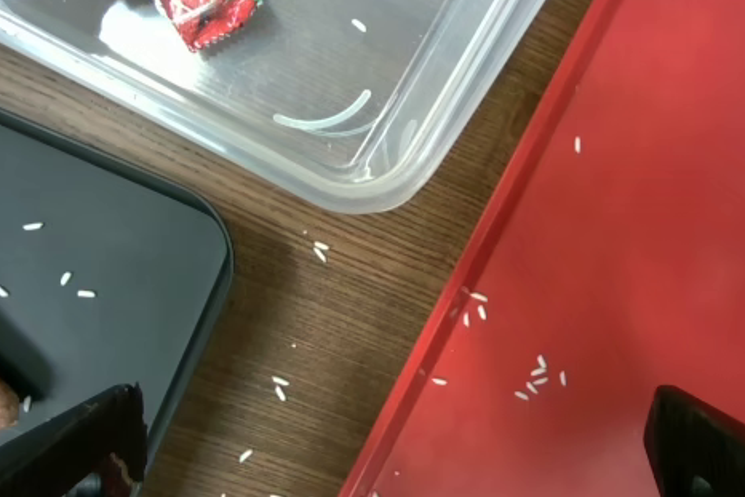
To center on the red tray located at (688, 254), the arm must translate right.
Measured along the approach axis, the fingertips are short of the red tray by 132 mm.
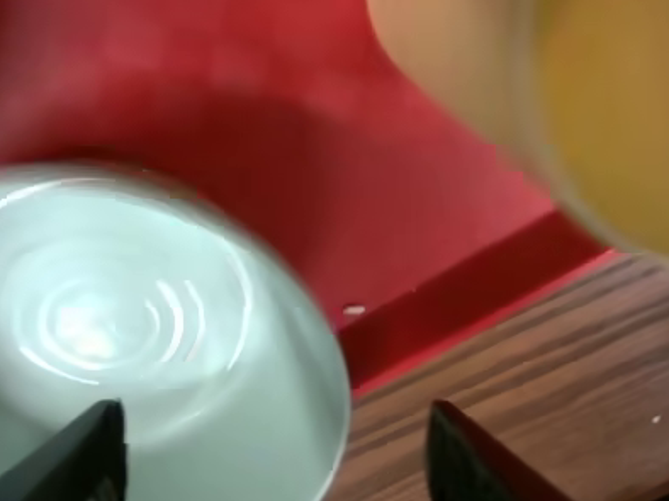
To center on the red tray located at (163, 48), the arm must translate left.
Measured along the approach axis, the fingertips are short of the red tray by 65 mm.
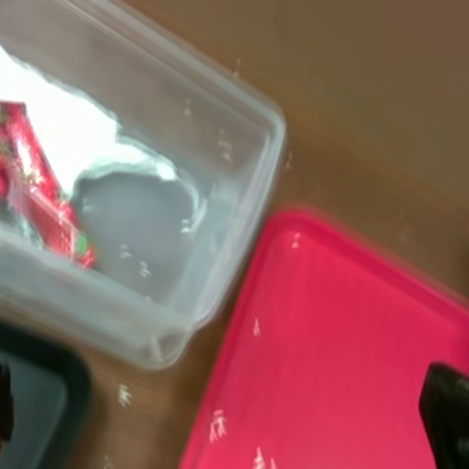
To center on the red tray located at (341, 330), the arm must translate right.
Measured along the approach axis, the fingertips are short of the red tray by 230 mm.
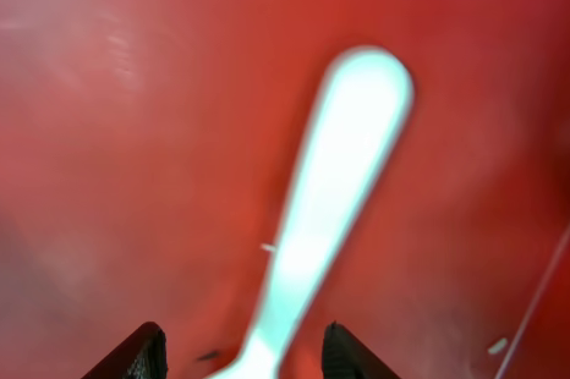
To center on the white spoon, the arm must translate right.
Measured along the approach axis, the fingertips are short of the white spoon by 42 mm.
